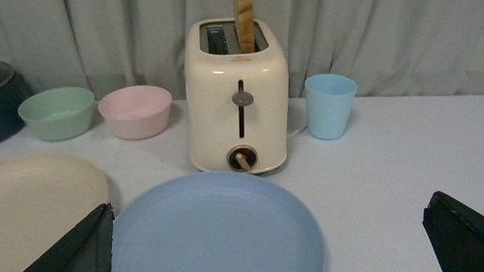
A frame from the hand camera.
In the end effector frame, the vertical misalignment between the approach axis and the blue plate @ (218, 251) is twenty-six centimetres down.
Along the gripper's pointing direction, the blue plate lies ahead of the fingertips by twenty-one centimetres.
In the gripper's forward direction, the gap from the tips to the cream toaster measures thirty-three centimetres.
In this image, the blue plate sits on the gripper's left.
